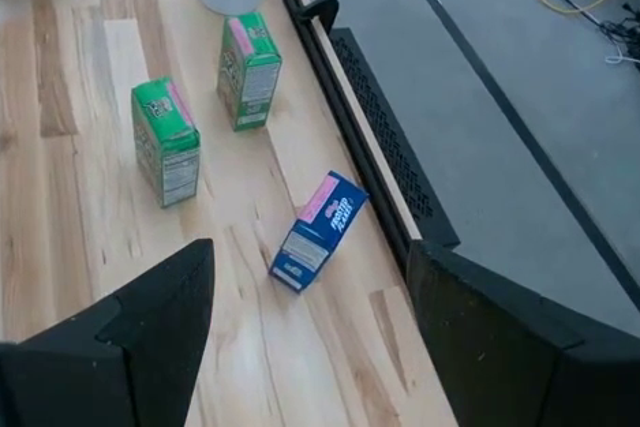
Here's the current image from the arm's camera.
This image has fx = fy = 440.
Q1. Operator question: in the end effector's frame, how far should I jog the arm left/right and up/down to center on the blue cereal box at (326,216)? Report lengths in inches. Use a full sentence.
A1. In gripper coordinates, pointing the fingers straight at the blue cereal box at (326,216) calls for a shift of 1.4 inches right and 4.0 inches down.

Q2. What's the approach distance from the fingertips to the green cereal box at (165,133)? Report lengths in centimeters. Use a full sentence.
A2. Along the tool axis, the green cereal box at (165,133) sits beyond the tool tip by 28.6 centimeters.

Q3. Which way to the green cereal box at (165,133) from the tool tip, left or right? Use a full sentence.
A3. With respect to the fingers, the green cereal box at (165,133) is located on the left.

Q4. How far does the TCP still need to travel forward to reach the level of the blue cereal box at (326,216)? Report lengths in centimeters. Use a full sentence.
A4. Along the gripper's pointing direction, the blue cereal box at (326,216) lies ahead of the fingertips by 24.9 centimeters.

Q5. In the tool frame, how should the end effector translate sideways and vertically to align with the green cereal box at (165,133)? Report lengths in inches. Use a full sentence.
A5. The alignment correction needed for the green cereal box at (165,133) in the gripper frame is 4.2 inches left and 1.5 inches down.

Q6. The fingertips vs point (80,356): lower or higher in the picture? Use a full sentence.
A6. In the picture, the fingertips appear higher than point (80,356).

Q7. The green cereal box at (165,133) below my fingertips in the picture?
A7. No.

